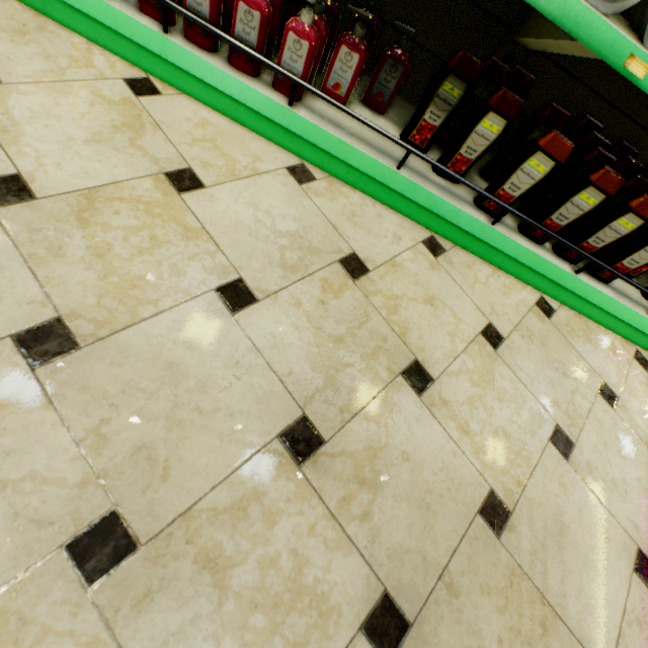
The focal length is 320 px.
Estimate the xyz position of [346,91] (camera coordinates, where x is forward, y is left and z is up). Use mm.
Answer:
(1246, -88, 894)

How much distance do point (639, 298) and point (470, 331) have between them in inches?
40.4

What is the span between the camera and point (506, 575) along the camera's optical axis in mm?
882

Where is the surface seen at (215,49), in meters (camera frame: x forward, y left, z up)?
(1.14, 0.38, 0.97)

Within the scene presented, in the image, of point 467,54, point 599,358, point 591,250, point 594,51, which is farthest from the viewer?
point 599,358

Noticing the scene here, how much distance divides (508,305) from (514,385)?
378mm

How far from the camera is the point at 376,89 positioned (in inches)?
52.1

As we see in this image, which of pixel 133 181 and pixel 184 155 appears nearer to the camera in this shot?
pixel 133 181

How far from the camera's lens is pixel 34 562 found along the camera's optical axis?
0.57 meters

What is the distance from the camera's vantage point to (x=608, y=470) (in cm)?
120

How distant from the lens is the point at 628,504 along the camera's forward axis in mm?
1162

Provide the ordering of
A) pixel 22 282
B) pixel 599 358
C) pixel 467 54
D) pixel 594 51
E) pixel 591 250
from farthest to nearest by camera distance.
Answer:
pixel 599 358 → pixel 591 250 → pixel 467 54 → pixel 594 51 → pixel 22 282

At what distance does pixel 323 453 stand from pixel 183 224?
2.55 ft

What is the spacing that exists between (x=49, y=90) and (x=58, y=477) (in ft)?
3.74

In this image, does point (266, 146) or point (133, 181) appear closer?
point (133, 181)

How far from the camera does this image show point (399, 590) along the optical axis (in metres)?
0.77

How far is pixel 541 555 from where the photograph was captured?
0.95m

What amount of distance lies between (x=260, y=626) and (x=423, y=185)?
1.42 m

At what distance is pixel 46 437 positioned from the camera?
651 millimetres

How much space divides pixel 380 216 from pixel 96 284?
1.02m

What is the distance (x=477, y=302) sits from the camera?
4.39ft

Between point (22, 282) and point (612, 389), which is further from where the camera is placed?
point (612, 389)

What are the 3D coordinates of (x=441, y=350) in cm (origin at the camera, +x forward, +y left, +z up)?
(115, -42, -10)
